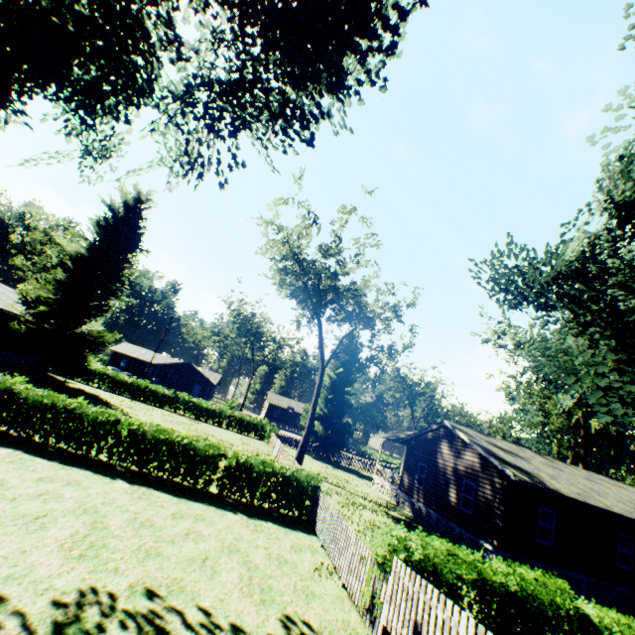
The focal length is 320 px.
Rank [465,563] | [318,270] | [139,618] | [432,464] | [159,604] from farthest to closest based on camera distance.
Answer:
[318,270] → [432,464] → [465,563] → [159,604] → [139,618]

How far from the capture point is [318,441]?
39.1 m

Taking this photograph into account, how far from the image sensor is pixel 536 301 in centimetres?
1566

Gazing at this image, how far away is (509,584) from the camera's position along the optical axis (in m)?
7.57

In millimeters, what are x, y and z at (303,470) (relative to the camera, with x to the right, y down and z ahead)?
(-661, 7042, 14586)

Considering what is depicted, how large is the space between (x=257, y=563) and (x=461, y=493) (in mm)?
14508

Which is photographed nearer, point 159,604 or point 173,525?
point 159,604

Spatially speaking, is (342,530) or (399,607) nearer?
(399,607)

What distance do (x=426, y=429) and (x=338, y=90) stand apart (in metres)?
22.5

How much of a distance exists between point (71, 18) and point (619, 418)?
2671 cm

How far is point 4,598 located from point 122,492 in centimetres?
564

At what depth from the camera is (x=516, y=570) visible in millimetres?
8484

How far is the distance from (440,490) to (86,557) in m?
19.7

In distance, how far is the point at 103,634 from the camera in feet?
16.4

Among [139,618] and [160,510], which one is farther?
[160,510]

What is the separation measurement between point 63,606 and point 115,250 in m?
31.5

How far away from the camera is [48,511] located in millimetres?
7855

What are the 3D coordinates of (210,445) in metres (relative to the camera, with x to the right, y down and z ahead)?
(-4.61, 5.56, 13.73)

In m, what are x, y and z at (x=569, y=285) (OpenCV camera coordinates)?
(12.16, -1.56, 15.34)

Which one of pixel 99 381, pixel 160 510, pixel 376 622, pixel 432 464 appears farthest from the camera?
pixel 99 381

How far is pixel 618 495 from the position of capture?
63.1ft

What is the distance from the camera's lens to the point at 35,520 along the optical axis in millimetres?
7320

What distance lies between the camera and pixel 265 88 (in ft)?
29.3
